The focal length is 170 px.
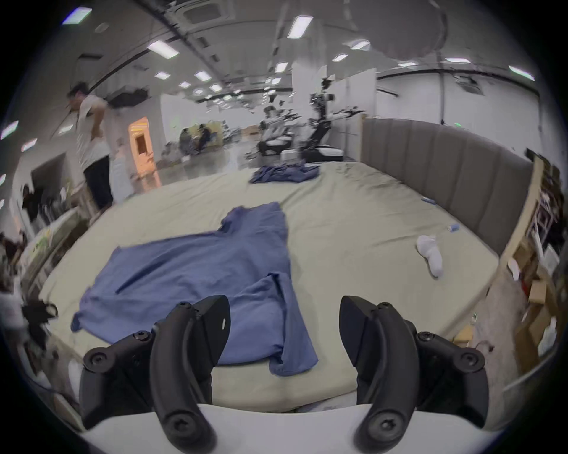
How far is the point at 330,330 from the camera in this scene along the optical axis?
21.9 cm

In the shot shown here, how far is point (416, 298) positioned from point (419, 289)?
2.7 cm

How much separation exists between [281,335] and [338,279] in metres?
0.158

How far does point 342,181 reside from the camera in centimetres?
77.5

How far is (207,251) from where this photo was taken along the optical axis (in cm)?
37.8

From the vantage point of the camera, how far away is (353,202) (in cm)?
57.6

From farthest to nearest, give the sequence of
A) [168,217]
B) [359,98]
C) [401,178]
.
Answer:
[359,98] > [401,178] > [168,217]

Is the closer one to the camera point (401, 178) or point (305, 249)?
point (305, 249)

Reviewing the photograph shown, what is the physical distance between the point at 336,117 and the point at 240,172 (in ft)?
6.581

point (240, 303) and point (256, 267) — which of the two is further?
point (256, 267)

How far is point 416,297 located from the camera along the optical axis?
0.240 meters

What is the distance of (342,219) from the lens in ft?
1.578

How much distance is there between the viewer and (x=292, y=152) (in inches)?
131.82

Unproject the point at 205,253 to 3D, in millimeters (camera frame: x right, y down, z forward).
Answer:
(-187, 62, 373)

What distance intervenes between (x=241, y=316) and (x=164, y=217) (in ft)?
1.780

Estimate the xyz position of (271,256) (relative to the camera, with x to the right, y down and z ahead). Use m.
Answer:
(-0.026, 0.060, 0.345)

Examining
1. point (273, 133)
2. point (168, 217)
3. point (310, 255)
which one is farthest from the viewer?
point (273, 133)

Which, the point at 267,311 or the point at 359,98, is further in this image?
the point at 359,98

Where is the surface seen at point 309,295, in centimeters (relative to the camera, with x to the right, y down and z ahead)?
(4.5, 11.9, 27.6)

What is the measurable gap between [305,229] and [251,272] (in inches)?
7.78

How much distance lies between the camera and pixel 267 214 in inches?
18.83

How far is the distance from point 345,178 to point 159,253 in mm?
846

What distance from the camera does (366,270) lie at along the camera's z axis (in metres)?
0.314
